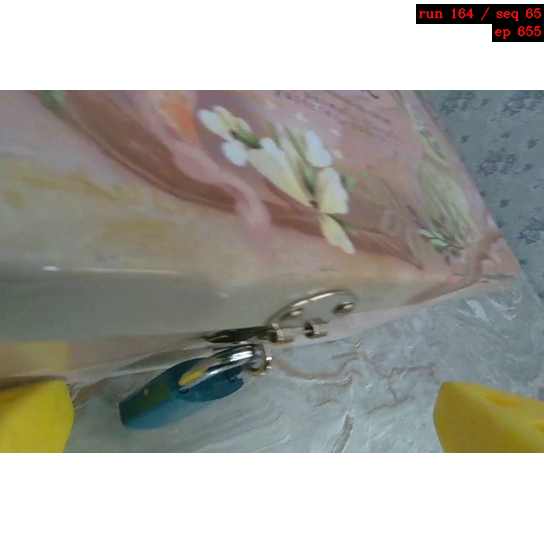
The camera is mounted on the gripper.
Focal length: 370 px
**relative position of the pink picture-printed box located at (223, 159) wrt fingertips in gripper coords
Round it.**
left: 1 cm, then up: 6 cm, then forward: 0 cm

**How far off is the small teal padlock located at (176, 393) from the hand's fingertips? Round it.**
2 cm

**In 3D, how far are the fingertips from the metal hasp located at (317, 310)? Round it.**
3 cm

